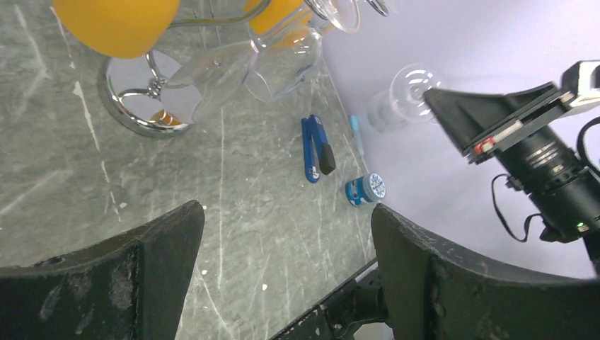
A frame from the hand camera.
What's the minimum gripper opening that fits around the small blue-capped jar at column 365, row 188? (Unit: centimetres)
About 5.9 centimetres.
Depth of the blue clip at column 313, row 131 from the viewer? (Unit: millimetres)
About 664 millimetres.
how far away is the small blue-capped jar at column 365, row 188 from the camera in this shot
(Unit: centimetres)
About 68.3 centimetres.
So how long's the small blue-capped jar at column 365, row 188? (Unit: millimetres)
About 88 millimetres.
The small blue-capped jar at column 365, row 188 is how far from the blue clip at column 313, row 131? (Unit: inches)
About 6.7 inches.
